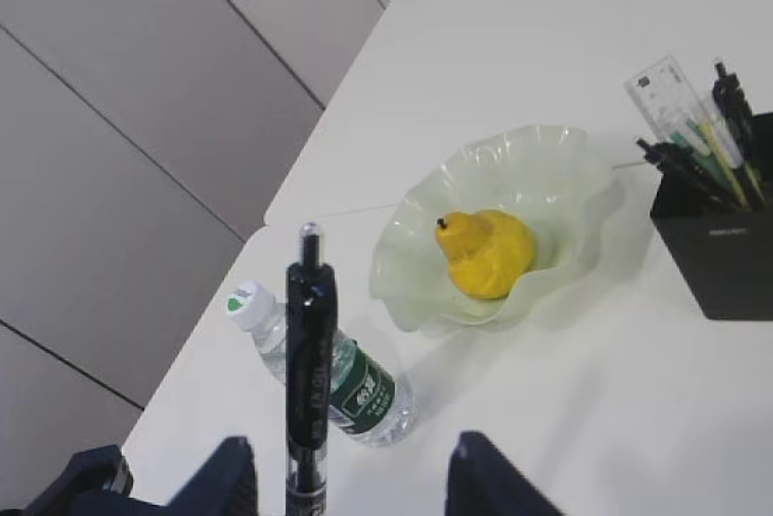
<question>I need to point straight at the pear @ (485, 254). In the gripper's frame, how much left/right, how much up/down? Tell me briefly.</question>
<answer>Move 11.8 cm right and 11.3 cm down.</answer>
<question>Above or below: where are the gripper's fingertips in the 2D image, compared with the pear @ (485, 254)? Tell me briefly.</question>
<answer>The gripper's fingertips appear below the pear @ (485, 254) in the 2D image.</answer>
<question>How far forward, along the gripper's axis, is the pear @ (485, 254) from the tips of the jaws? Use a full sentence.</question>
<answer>Along where the gripper points, the separation between its tips and the pear @ (485, 254) is 41.1 cm.</answer>
